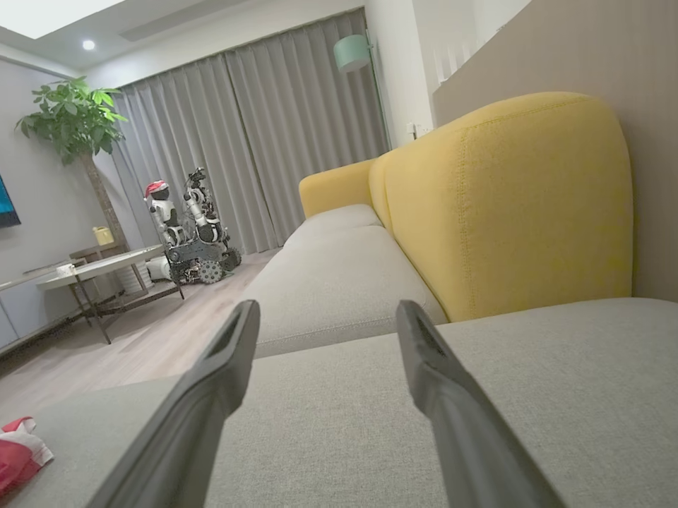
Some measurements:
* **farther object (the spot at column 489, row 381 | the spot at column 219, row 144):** The spot at column 219, row 144.
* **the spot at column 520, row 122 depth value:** 58 cm.
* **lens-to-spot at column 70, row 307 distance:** 240 cm.
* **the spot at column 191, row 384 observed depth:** 8 cm.
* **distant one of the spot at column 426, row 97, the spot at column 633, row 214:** The spot at column 426, row 97.
